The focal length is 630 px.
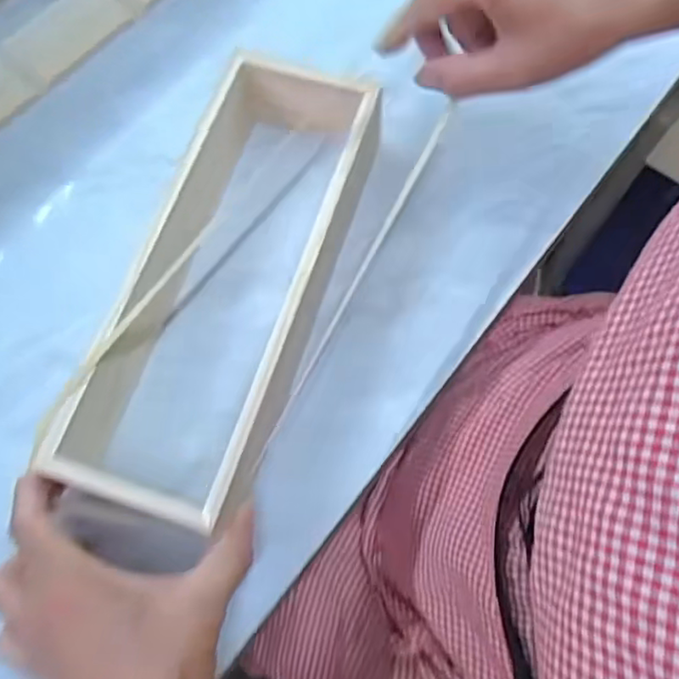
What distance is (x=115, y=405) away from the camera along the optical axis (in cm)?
37.6

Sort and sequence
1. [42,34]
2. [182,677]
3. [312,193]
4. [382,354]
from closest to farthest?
[182,677], [382,354], [312,193], [42,34]

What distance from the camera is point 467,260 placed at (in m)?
0.41

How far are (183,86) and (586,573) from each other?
434 millimetres

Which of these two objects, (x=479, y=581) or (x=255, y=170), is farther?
(x=255, y=170)

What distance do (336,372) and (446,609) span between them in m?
0.15

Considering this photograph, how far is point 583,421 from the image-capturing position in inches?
7.85

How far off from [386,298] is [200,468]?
0.501 feet

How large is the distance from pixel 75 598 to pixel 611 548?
237mm

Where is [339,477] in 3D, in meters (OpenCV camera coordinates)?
(0.000, 0.081, 0.370)

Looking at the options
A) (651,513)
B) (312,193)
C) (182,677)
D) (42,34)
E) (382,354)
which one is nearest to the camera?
(651,513)

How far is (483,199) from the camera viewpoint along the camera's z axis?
1.416 feet

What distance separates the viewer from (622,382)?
0.618 ft

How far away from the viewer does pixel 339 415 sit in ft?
1.24

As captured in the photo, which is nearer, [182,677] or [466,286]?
[182,677]

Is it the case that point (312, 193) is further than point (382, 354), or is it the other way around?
point (312, 193)

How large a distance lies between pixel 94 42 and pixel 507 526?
0.46 metres

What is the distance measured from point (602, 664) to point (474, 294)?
0.27m

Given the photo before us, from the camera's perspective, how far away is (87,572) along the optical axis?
0.29 m

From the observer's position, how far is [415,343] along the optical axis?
39.0 cm

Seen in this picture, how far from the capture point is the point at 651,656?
14.7 cm

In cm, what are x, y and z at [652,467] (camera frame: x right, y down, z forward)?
(8.1, 3.3, 16.3)

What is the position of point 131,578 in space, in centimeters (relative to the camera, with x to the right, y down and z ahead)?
(-9.9, 11.3, 29.9)
